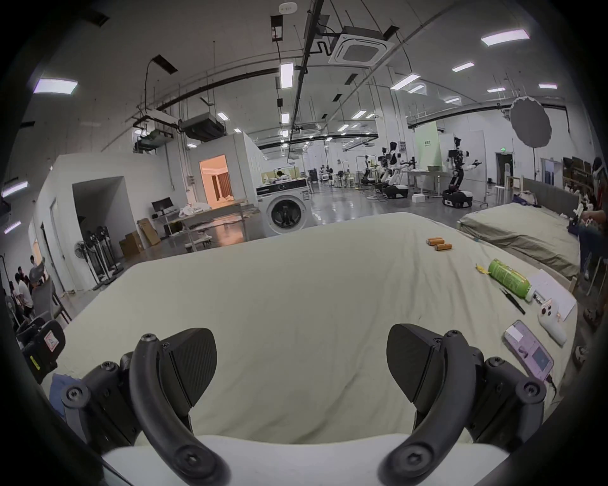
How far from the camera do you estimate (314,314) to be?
402 mm

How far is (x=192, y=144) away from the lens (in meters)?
5.704

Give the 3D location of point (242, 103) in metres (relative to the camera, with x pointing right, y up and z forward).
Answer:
(-2.850, 6.465, 6.382)

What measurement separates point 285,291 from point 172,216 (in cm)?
657.5

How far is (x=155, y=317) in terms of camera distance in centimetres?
42.6

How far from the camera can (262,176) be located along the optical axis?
7421 mm

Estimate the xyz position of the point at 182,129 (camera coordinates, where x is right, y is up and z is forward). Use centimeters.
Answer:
(-387.9, 363.3, 411.0)

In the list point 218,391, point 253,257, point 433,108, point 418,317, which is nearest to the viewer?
point 218,391

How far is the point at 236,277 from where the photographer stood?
2.045ft

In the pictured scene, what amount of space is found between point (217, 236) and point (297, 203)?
254.9cm

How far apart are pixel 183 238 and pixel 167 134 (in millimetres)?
3831

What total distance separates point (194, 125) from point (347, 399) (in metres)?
6.576

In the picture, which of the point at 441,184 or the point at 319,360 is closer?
the point at 319,360

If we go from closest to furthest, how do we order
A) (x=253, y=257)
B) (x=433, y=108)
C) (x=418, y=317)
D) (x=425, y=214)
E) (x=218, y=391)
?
(x=218, y=391) → (x=418, y=317) → (x=253, y=257) → (x=425, y=214) → (x=433, y=108)

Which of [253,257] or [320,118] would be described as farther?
[320,118]

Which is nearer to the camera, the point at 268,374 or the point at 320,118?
the point at 268,374

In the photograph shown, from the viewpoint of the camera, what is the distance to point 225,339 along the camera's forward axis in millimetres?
351

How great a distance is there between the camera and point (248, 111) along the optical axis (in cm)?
673.5

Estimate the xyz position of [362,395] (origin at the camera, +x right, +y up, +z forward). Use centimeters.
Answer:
(9.0, -23.5, 20.2)

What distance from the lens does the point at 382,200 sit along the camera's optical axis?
448.2 cm

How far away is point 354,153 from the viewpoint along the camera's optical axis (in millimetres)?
7280

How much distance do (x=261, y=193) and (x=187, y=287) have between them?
153.0 centimetres

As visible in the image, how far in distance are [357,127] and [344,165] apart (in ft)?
6.881
